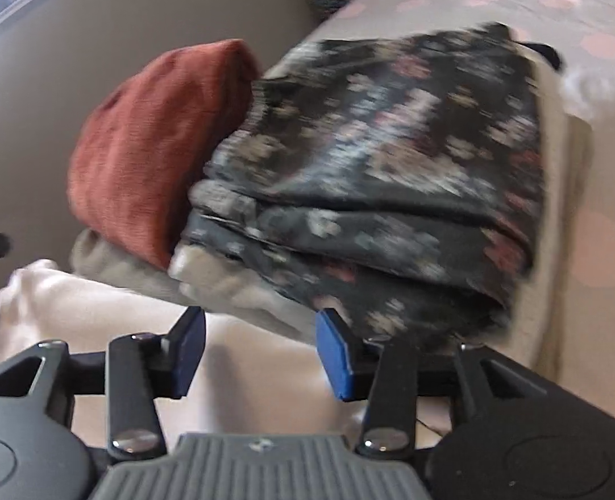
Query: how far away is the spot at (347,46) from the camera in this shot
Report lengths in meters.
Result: about 0.344 m
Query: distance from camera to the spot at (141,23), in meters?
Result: about 1.228 m
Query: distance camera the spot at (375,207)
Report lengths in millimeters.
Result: about 232 mm
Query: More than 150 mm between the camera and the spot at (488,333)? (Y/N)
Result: Y
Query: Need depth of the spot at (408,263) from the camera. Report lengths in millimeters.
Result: about 213 mm
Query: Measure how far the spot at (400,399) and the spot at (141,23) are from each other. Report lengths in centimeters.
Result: about 151.6 cm
